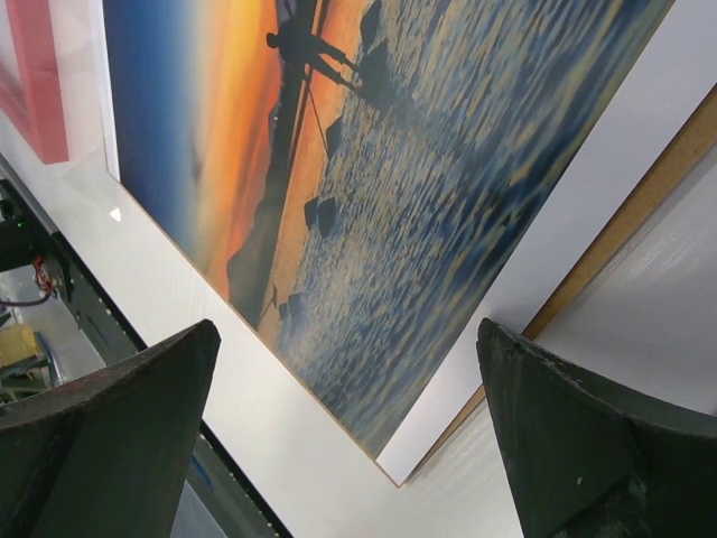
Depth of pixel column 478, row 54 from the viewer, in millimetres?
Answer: Somewhere near 127 mm.
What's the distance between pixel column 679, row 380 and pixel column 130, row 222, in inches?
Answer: Estimated: 14.1 in.
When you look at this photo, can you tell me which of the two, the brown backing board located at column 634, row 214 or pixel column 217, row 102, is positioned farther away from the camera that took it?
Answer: The more distant is pixel column 217, row 102.
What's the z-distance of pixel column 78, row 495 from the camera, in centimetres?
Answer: Somewhere near 7.4 cm.
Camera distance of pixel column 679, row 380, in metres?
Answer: That's 0.123 m.
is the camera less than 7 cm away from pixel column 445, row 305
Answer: No.
